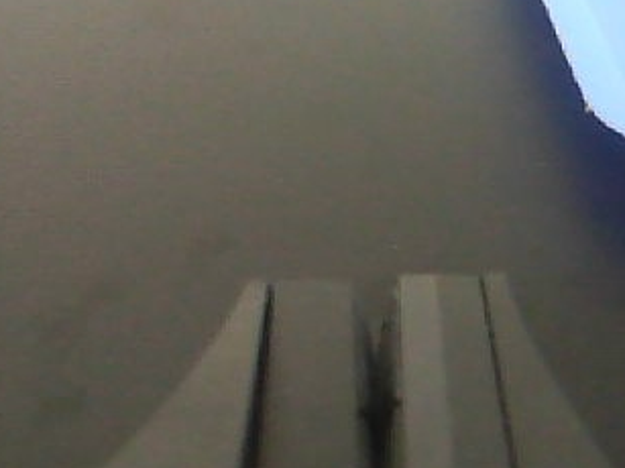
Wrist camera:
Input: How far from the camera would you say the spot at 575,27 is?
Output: approximately 32.2 centimetres
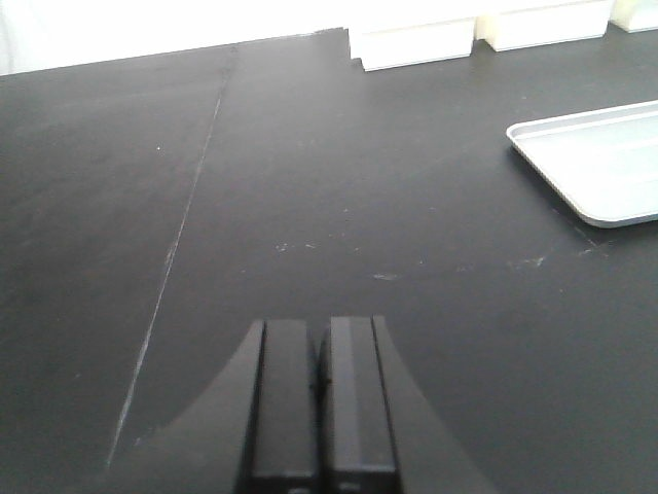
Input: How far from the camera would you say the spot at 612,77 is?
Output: approximately 51.0 centimetres
